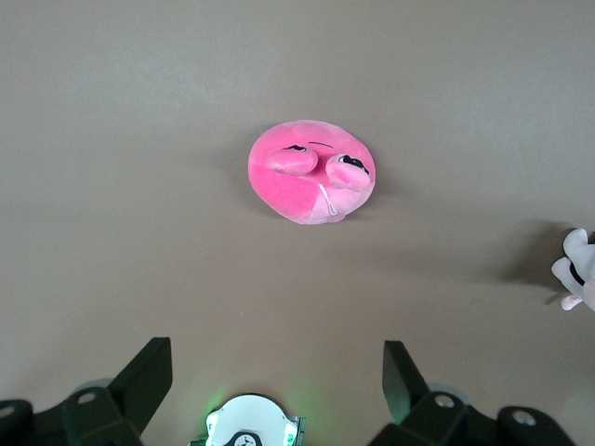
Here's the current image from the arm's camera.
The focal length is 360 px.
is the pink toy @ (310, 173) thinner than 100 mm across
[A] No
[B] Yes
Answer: [A]
